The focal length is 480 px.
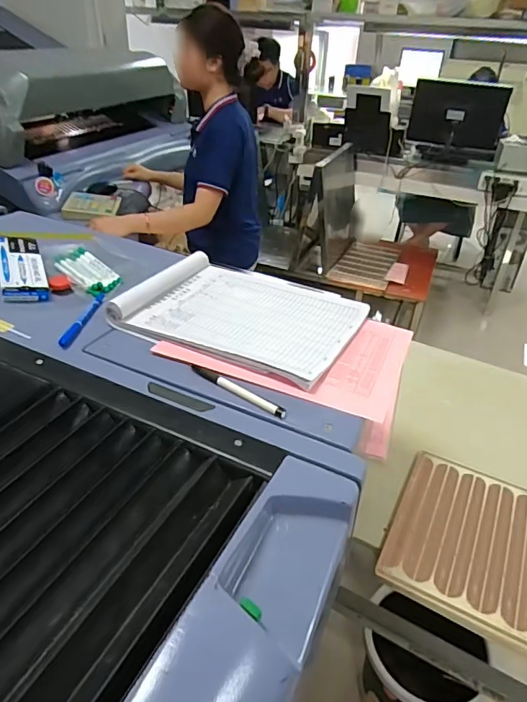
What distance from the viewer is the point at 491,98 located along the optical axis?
235.6 cm

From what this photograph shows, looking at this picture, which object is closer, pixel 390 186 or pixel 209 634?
pixel 209 634

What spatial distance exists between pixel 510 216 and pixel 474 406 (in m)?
1.958

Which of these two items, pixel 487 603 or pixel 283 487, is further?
pixel 487 603

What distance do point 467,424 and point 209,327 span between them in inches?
20.98

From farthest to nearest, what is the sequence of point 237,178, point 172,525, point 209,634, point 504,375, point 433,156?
1. point 433,156
2. point 237,178
3. point 504,375
4. point 172,525
5. point 209,634

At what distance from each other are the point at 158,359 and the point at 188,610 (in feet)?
1.029

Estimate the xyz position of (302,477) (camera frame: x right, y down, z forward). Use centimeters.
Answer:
(3.6, 11.9, 45.1)

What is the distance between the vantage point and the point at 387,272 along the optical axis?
2.387 m

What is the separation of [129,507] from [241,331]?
0.947 feet

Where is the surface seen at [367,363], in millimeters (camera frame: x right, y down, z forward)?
(131, 16, 609)

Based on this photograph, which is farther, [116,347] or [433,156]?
[433,156]

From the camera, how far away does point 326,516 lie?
444 millimetres

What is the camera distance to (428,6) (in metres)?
2.262

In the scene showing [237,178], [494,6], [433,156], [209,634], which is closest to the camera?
[209,634]

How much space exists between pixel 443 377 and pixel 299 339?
16.97 inches

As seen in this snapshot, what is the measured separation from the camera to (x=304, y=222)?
2.361m

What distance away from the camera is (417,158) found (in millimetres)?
2662

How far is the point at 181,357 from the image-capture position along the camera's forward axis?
597mm

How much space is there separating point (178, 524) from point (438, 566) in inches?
14.98

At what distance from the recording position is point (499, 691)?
0.706 meters

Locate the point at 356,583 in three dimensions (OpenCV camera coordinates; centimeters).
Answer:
(19.8, 49.8, 103.1)

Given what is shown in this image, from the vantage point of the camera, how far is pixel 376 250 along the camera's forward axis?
2.659 metres
